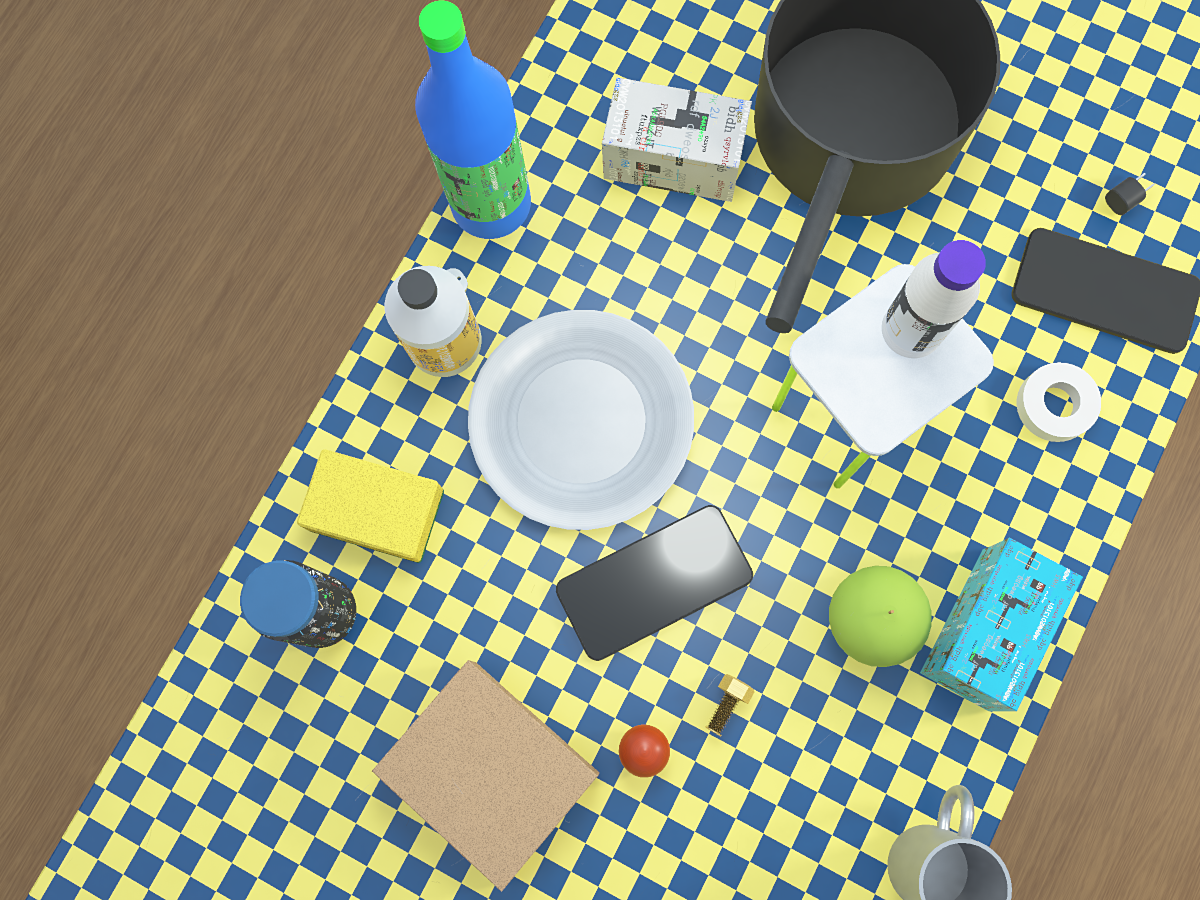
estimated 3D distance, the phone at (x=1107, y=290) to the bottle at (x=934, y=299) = 37cm
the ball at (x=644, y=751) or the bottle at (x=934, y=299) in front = the bottle
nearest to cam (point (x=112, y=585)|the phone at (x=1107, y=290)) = the phone at (x=1107, y=290)
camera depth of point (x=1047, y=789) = 162cm
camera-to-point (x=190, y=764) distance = 102cm
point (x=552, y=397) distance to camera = 107cm
